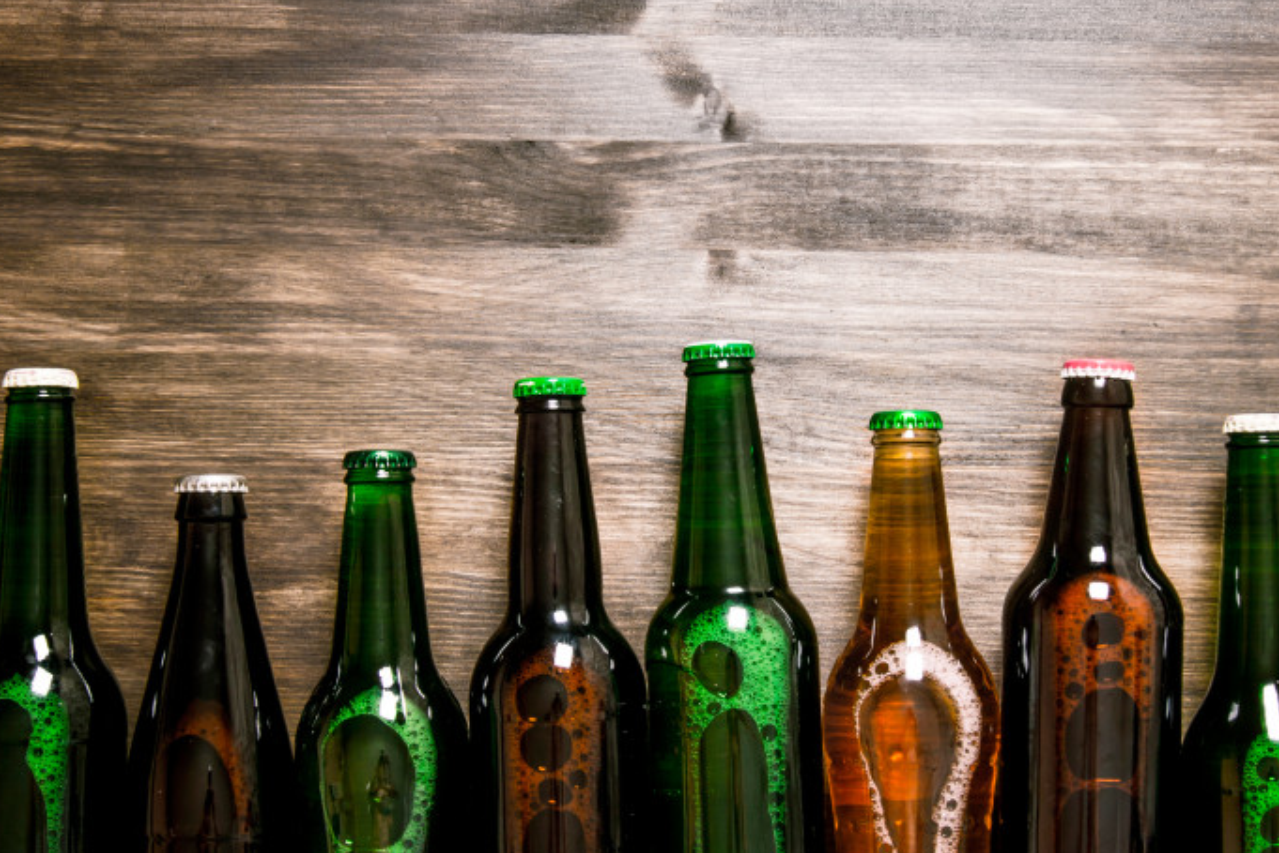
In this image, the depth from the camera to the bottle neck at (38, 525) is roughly 64.6 cm.
